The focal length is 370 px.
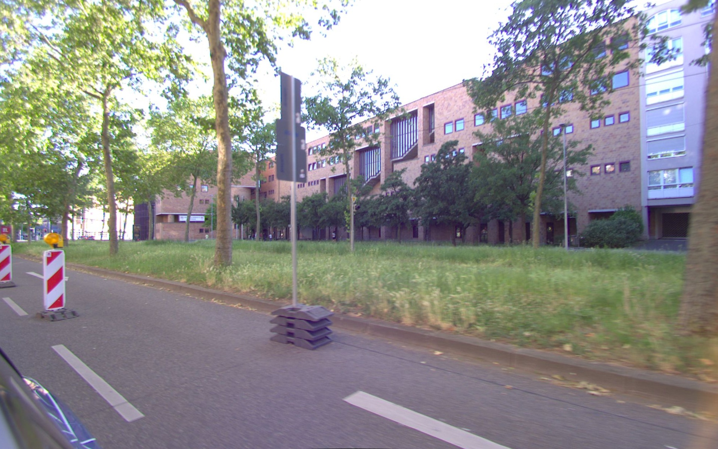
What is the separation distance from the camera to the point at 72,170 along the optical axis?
2419 cm

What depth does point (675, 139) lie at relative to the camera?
31.2 meters

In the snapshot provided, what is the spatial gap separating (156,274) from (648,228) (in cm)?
3847

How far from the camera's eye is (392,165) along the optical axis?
62.1m

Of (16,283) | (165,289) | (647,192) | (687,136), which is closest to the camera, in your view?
(165,289)

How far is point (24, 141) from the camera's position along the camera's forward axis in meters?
21.9

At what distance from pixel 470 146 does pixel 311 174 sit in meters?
40.0

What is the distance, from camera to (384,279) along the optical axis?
747 centimetres

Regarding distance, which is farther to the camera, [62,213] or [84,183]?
[84,183]

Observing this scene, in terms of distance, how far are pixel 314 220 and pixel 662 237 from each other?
3447 cm

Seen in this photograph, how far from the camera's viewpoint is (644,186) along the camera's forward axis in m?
32.9

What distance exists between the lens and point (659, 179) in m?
32.3

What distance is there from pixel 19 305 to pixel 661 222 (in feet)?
149

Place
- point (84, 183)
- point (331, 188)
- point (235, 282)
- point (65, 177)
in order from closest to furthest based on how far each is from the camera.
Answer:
1. point (235, 282)
2. point (65, 177)
3. point (84, 183)
4. point (331, 188)

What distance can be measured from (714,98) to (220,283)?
9.21 metres

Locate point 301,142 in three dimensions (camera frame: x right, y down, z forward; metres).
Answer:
(-0.71, -1.08, 5.14)

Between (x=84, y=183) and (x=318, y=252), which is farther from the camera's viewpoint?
(x=84, y=183)

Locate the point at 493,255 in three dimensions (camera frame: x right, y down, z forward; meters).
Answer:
(5.80, 1.31, 15.51)

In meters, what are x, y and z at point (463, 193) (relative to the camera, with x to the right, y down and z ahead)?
(9.74, -2.58, 33.00)

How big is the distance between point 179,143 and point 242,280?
3763 centimetres

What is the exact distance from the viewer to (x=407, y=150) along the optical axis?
58185 mm

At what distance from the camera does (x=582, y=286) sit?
20.4ft
